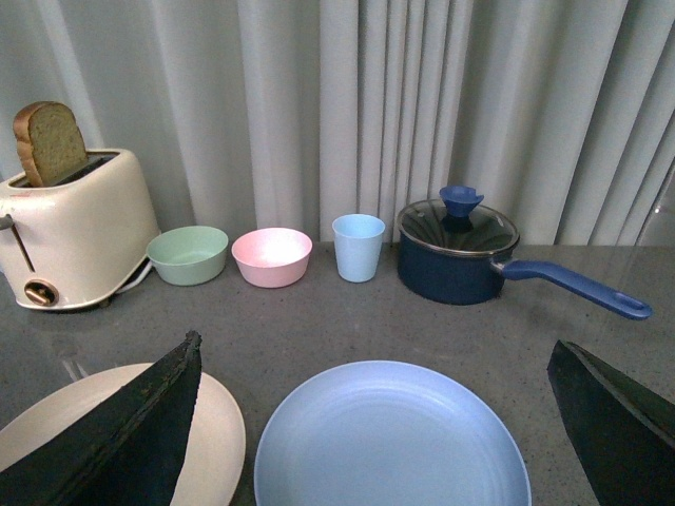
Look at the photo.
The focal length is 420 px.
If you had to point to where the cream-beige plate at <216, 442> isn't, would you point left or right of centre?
right
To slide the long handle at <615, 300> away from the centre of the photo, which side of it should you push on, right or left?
left
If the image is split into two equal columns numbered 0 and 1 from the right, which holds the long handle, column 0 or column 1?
column 0
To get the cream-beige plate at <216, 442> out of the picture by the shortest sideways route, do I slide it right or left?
left
